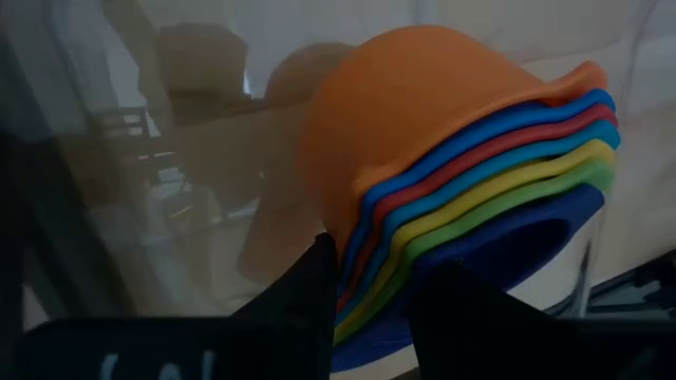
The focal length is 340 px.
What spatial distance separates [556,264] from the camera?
26.6cm

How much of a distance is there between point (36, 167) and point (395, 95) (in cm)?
13.2

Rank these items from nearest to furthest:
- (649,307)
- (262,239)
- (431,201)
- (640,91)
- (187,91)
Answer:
(431,201) < (187,91) < (262,239) < (640,91) < (649,307)

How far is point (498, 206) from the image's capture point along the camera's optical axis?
73mm

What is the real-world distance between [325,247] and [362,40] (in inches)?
3.92

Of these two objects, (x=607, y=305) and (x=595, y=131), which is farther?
(x=607, y=305)

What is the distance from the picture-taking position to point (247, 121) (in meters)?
0.145

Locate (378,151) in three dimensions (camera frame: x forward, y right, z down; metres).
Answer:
(0.079, 0.009, -0.010)

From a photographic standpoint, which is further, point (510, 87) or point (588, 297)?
point (588, 297)

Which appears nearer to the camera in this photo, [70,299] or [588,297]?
[70,299]

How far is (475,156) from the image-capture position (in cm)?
7.3

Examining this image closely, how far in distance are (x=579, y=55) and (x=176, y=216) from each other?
235mm

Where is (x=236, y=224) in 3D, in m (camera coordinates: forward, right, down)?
(0.160, -0.049, 0.015)

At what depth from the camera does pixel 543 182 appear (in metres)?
0.075

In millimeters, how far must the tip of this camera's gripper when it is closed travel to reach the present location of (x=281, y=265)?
80

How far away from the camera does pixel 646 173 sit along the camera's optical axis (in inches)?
10.40

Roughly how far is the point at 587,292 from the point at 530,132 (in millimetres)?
304

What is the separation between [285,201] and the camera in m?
0.164

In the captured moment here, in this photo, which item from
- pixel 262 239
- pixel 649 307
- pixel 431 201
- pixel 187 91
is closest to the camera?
pixel 431 201

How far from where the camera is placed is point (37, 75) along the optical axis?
0.376 ft

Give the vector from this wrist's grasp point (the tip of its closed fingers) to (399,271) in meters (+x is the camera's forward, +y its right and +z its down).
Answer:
(-0.031, 0.004, -0.001)

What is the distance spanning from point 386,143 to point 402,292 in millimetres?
36

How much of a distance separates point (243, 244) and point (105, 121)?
76 mm

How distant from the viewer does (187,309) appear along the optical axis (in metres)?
0.167

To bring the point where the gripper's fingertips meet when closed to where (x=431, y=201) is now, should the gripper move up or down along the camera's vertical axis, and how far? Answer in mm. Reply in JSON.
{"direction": "up", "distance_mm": 17}

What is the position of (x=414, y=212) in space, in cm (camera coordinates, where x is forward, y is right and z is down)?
(7.4, 1.6, 0.4)

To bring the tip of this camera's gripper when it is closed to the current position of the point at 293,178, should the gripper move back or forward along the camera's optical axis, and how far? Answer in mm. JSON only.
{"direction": "forward", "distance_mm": 52}
